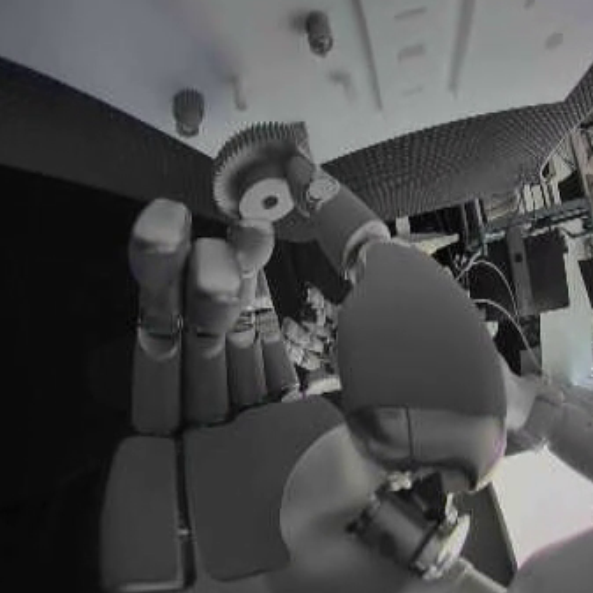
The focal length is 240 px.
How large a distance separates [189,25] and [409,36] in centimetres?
12.4

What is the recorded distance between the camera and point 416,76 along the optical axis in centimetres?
12.5

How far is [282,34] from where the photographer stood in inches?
3.85

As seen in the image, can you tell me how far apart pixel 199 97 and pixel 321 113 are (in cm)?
9.9

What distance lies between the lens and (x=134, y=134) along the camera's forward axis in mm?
149

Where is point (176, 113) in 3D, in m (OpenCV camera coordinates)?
(-0.081, -0.095, 0.126)

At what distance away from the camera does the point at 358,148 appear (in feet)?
0.770

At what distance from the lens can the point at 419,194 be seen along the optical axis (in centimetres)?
41.9

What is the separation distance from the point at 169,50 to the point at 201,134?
0.081 metres

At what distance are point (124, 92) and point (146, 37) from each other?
0.142 feet

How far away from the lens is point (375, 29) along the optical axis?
0.091 meters

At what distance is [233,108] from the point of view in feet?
0.492

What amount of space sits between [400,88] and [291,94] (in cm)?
8.4

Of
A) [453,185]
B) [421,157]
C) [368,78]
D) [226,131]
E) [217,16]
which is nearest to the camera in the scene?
[217,16]

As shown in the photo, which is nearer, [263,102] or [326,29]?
[326,29]

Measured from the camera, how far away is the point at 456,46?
0.317 feet

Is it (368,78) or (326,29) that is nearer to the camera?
(326,29)

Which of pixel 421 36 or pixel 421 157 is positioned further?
pixel 421 157

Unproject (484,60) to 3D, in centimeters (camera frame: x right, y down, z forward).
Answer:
(13.8, -13.2, 10.2)

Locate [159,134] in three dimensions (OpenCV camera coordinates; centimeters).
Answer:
(-11.6, -10.5, 15.9)

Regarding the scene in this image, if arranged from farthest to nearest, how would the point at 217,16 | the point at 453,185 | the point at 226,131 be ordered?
the point at 453,185 > the point at 226,131 > the point at 217,16

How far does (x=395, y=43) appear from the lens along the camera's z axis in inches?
3.91

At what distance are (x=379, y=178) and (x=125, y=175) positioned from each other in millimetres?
336
